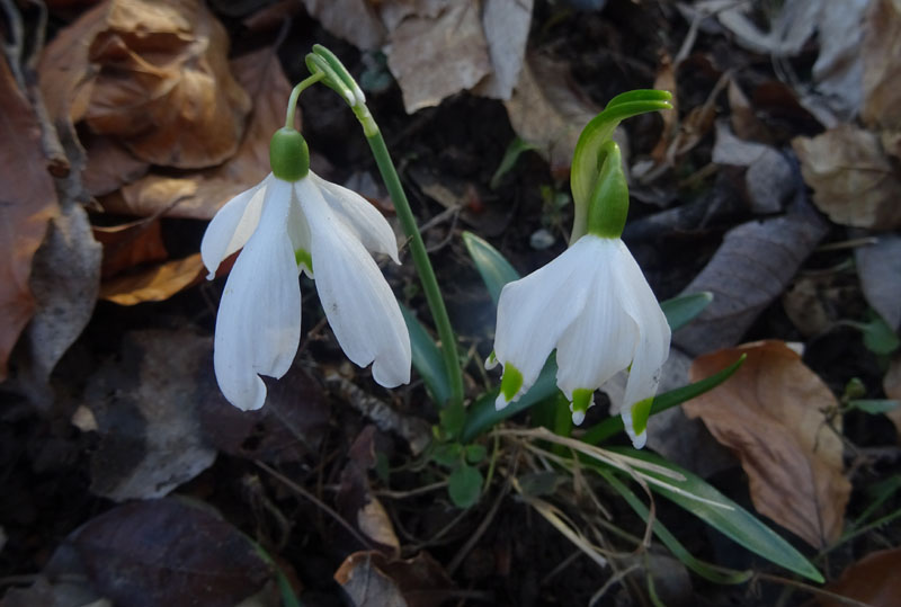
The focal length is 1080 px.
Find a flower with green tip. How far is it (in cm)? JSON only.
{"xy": [275, 268], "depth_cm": 11.0}
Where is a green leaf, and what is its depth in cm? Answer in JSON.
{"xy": [722, 515], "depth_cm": 14.4}
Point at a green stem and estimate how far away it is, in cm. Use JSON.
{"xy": [420, 265], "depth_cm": 13.5}
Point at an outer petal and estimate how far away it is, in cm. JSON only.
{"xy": [260, 308], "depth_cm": 11.0}
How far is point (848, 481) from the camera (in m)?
0.162
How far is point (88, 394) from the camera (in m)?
0.162
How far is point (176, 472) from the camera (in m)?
0.155
